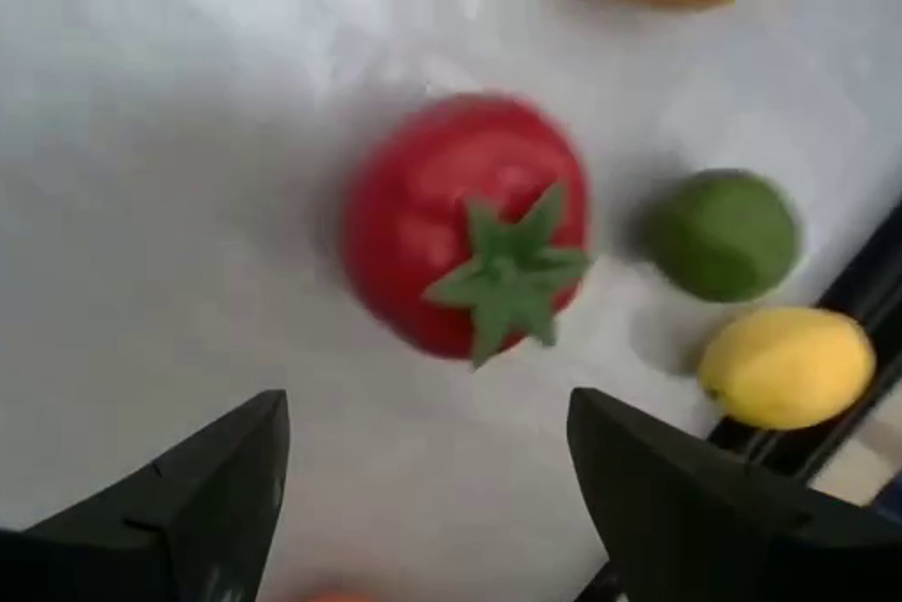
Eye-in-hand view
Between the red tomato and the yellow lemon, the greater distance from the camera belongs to the yellow lemon.
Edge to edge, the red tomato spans 66 millimeters.
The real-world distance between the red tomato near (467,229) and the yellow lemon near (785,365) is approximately 172 millimeters.
